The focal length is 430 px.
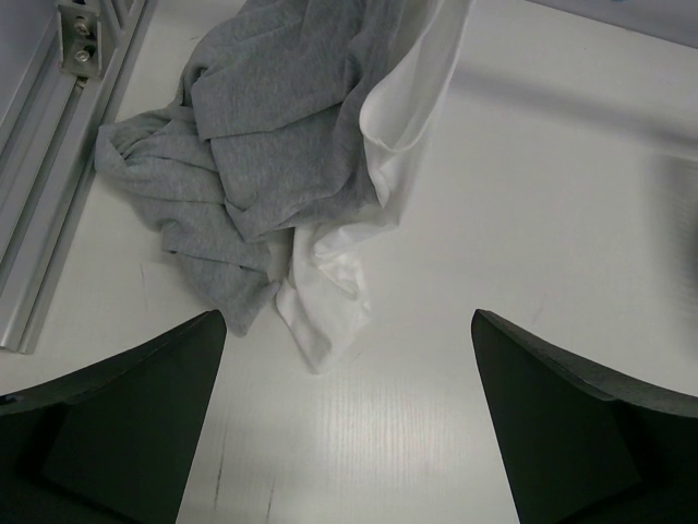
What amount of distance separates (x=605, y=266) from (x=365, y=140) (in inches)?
14.19

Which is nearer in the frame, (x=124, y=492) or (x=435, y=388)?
(x=124, y=492)

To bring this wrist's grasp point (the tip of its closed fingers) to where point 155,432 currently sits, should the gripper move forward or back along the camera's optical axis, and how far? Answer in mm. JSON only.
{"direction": "back", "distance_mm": 50}

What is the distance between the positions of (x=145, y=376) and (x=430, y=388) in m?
0.325

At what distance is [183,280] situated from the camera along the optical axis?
37.1 cm

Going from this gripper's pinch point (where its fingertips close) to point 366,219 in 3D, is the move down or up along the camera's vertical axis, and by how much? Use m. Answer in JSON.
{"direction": "up", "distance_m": 0.055}

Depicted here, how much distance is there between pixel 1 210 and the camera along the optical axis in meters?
0.326

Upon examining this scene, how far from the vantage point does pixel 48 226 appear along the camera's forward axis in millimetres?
326

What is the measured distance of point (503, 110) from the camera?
52.5cm

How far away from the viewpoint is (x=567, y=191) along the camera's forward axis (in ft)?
1.644

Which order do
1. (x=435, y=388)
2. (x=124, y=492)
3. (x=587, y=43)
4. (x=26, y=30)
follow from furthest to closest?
(x=587, y=43) → (x=26, y=30) → (x=435, y=388) → (x=124, y=492)

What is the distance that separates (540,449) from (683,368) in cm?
47.4

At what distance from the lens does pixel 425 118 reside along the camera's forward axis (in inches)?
9.01

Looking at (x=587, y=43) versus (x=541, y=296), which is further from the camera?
(x=587, y=43)

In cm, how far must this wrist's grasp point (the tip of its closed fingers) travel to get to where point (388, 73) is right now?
15.9

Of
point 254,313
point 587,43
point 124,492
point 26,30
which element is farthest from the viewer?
point 587,43

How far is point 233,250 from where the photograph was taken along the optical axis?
34.9 cm

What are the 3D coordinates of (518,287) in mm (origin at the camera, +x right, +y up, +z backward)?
(173, -19, -441)

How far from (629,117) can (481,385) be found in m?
0.440

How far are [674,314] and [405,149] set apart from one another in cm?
42.1

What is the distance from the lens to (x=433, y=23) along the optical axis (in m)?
0.208

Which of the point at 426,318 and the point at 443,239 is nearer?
the point at 426,318

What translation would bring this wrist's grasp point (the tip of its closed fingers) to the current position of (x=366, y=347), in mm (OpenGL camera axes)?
(16, -54, -236)

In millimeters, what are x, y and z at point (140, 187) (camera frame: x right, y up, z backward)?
(-175, 68, -352)

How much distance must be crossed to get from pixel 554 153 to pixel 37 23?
23.03 inches

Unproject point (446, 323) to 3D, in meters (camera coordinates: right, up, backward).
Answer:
(0.091, -0.052, -0.410)

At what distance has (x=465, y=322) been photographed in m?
0.414
